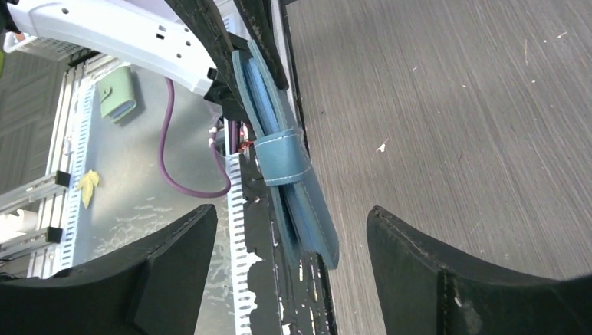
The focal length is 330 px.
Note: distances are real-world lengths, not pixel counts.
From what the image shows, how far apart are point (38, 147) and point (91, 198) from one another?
6.936 ft

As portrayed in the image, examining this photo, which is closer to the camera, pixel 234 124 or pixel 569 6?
pixel 569 6

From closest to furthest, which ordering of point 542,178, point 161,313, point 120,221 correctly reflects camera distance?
point 161,313 → point 542,178 → point 120,221

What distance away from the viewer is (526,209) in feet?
1.140

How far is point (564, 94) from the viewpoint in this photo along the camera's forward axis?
36.9cm

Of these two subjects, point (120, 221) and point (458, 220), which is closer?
point (458, 220)

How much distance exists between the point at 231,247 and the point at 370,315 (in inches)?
8.23

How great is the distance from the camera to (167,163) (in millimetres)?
580

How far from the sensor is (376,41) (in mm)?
493

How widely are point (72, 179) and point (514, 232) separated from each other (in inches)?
29.76

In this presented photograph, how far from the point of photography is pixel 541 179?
35.1 centimetres

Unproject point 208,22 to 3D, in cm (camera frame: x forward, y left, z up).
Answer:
(14.4, 3.8, 6.3)

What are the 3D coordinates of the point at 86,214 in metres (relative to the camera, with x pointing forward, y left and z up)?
(0.619, 0.395, -0.088)

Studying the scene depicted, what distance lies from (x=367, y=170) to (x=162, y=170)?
0.334 m

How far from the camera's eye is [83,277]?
67 millimetres

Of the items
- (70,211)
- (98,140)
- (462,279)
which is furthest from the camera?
(98,140)

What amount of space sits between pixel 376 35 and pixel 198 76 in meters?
0.276

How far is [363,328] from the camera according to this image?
1.221 ft

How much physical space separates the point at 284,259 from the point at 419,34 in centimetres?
36.3

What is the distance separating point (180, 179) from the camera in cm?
55.6

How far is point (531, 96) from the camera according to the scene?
1.254ft

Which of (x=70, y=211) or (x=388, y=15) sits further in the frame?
(x=70, y=211)

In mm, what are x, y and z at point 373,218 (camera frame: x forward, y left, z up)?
(137, -32, -21)
